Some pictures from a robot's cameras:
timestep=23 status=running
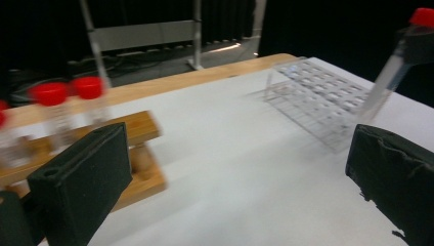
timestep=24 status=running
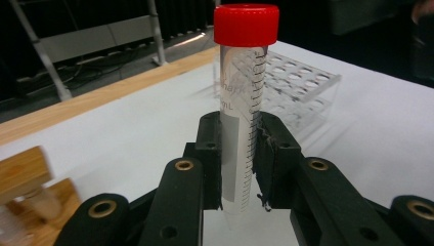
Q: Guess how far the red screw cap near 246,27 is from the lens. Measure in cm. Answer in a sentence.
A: The red screw cap near 246,27 appears at a camera distance of 6.4 centimetres.
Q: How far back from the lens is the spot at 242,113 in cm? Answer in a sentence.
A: From the viewpoint of this photo, the spot at 242,113 is 7.7 centimetres away.
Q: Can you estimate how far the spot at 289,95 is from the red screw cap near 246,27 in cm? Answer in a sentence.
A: The real-world distance between the red screw cap near 246,27 and the spot at 289,95 is approximately 19.8 centimetres.
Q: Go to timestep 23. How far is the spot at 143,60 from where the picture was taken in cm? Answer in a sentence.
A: Measured from the camera, the spot at 143,60 is 199.5 centimetres away.
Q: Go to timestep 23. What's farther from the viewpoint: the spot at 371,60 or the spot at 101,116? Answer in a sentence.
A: Of the spot at 371,60 and the spot at 101,116, the camera is farther from the spot at 371,60.
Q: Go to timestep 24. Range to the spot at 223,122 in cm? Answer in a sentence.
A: Measured from the camera, the spot at 223,122 is 8.2 centimetres away.
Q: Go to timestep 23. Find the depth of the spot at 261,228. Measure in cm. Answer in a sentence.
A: The z-distance from the camera to the spot at 261,228 is 22.0 centimetres.
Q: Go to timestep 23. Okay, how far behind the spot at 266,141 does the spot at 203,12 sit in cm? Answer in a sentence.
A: Seen from the camera, the spot at 203,12 lies further off than the spot at 266,141 by about 182.7 centimetres.
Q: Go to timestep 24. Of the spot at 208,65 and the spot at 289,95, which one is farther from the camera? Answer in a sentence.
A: Checking the spot at 289,95 against the spot at 208,65, the farther from the camera turns out to be the spot at 208,65.
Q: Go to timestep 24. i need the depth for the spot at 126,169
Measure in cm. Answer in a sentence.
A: From the lens, the spot at 126,169 is about 25.7 centimetres away.
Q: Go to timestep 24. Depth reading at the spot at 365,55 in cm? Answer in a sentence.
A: The image puts the spot at 365,55 at a depth of 84.5 centimetres.
